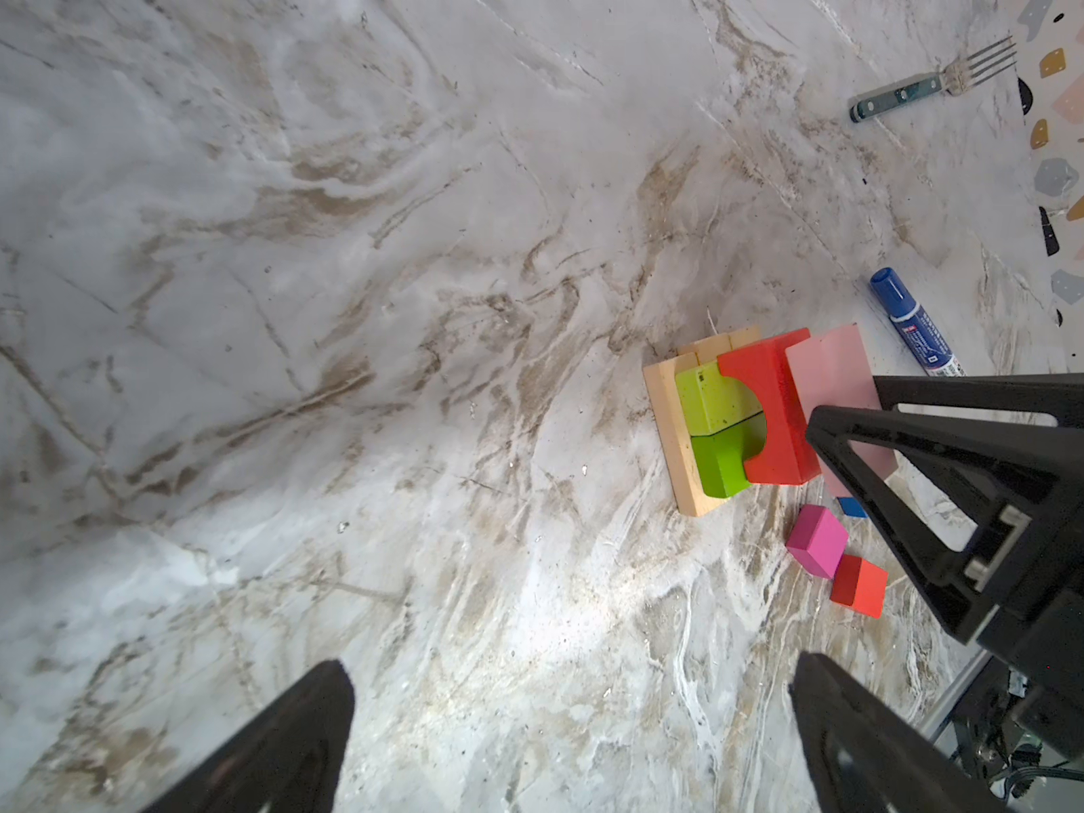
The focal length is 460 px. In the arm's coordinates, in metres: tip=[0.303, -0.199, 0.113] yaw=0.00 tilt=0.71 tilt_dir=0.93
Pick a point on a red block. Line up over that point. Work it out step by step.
Red block: pixel (769, 415)
Where the gripper would land: (453, 580)
Offset right in the image ≈ 0.122 m
Offset up in the image ≈ 0.063 m
Image right, in the arm's axes = (cos(yaw), sin(yaw)) = (cos(0.00), sin(0.00)) = (1.000, 0.000)
Image up, in the arm's axes = (-sin(yaw), cos(yaw)) = (0.000, 1.000)
Move = offset right × image right + offset up × image up = 0.122 × (1.000, 0.000) + 0.063 × (0.000, 1.000) = (0.122, 0.063) m
Target = tip + move = (0.303, -0.199) + (0.122, 0.063) = (0.425, -0.136) m
Length of the move = √(0.122² + 0.063²) = 0.137 m
Lined up already (within 0.02 m)? 0.137 ≥ 0.02, so no
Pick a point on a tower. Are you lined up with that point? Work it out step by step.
Tower: pixel (720, 429)
Where the gripper would land: (453, 580)
Offset right in the image ≈ 0.117 m
Offset up in the image ≈ 0.059 m
Image right, in the arm's axes = (cos(yaw), sin(yaw)) = (cos(0.00), sin(0.00)) = (1.000, 0.000)
Image up, in the arm's axes = (-sin(yaw), cos(yaw)) = (0.000, 1.000)
Move = offset right × image right + offset up × image up = 0.117 × (1.000, 0.000) + 0.059 × (0.000, 1.000) = (0.117, 0.059) m
Target = tip + move = (0.303, -0.199) + (0.117, 0.059) = (0.420, -0.140) m
Length of the move = √(0.117² + 0.059²) = 0.131 m
Lined up (within 0.02 m)? 0.131 ≥ 0.02, so no
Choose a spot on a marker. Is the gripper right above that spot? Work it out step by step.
Marker: pixel (913, 324)
Where the gripper would land: (453, 580)
Offset right in the image ≈ 0.319 m
Offset up in the image ≈ 0.138 m
Image right, in the arm's axes = (cos(yaw), sin(yaw)) = (cos(0.00), sin(0.00)) = (1.000, 0.000)
Image up, in the arm's axes = (-sin(yaw), cos(yaw)) = (0.000, 1.000)
Move = offset right × image right + offset up × image up = 0.319 × (1.000, 0.000) + 0.138 × (0.000, 1.000) = (0.319, 0.138) m
Target = tip + move = (0.303, -0.199) + (0.319, 0.138) = (0.622, -0.061) m
Length of the move = √(0.319² + 0.138²) = 0.348 m
Lined up (within 0.02 m)? 0.348 ≥ 0.02, so no
